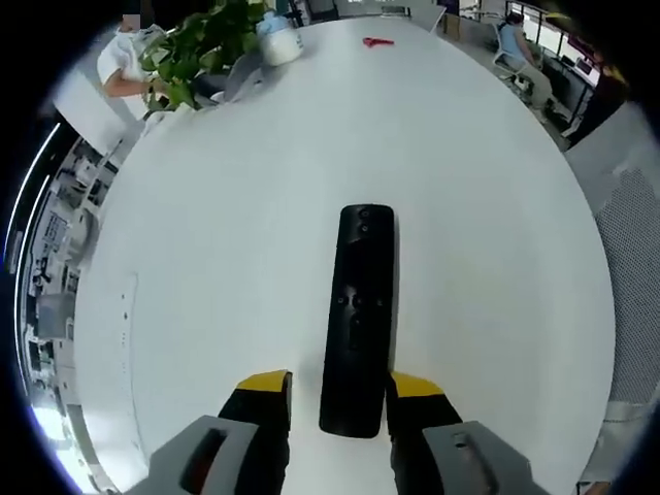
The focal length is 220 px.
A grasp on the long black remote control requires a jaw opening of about 4 centimeters.
